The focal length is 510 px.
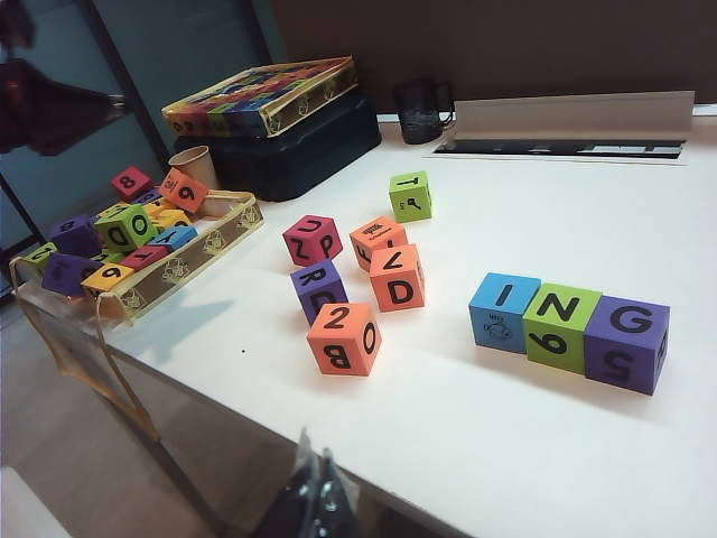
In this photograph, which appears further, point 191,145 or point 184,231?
point 191,145

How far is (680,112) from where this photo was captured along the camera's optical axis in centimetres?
71.6

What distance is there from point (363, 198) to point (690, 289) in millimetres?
475

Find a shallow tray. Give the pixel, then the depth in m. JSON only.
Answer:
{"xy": [230, 230], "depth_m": 0.789}

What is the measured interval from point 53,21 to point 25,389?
5.615 feet

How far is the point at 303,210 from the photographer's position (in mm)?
844

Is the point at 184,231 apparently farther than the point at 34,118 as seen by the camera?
Yes

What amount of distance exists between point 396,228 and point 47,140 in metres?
0.359

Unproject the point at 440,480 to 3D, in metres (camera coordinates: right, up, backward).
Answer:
(0.057, -0.161, -0.387)

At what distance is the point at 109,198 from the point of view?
283.8 cm

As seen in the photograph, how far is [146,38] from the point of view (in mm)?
2756

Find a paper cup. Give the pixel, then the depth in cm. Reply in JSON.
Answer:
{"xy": [193, 167], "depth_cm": 92.0}

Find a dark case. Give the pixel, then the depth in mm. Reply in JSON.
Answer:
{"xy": [280, 151], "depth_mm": 844}

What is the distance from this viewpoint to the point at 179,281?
73.3 cm

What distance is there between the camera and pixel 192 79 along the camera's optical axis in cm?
299.4

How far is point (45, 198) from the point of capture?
2.602 m

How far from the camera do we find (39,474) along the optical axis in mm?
1560

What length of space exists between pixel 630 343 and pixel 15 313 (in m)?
2.853

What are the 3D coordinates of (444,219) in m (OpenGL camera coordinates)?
(0.109, 0.066, -0.700)

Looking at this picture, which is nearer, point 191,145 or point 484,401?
point 484,401
